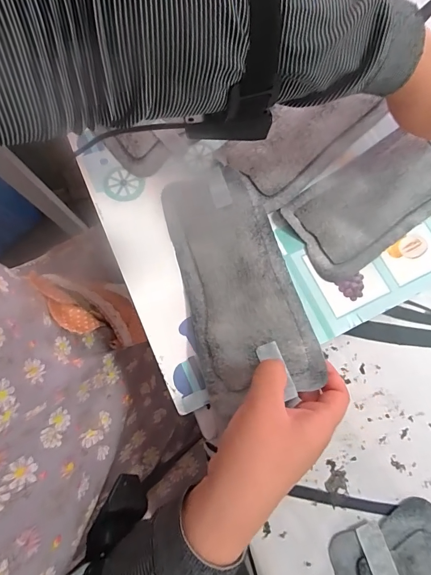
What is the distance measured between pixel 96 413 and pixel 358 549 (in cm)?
24.8

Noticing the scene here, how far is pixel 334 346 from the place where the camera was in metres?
0.329

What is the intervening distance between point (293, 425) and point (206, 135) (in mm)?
227

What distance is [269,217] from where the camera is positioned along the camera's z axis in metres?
0.351

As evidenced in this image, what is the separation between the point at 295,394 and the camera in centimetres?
27.6

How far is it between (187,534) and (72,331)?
0.196 metres

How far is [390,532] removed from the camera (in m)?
0.294

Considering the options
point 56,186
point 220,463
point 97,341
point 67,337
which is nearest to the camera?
point 220,463

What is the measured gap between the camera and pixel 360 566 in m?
0.290

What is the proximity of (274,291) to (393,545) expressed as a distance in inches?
8.90

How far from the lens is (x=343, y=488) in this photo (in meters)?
0.306

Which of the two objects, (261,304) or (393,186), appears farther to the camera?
(393,186)

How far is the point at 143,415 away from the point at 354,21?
1.377 feet

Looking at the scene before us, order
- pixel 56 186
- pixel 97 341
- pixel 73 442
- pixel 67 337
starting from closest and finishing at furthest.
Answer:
pixel 73 442
pixel 67 337
pixel 97 341
pixel 56 186

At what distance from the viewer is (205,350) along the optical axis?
0.996 ft

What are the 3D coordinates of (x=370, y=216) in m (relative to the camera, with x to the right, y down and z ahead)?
(0.158, -0.073, 0.345)

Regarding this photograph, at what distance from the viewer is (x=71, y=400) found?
1.016 ft

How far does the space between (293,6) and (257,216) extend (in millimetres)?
180

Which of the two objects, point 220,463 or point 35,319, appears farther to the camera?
point 35,319

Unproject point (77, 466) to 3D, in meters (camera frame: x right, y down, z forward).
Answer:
(-0.108, 0.139, 0.290)

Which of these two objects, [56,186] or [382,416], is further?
[56,186]

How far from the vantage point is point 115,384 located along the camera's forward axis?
36.4 centimetres

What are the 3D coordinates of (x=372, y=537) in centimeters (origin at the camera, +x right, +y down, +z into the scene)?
(12.9, 20.2, 29.3)
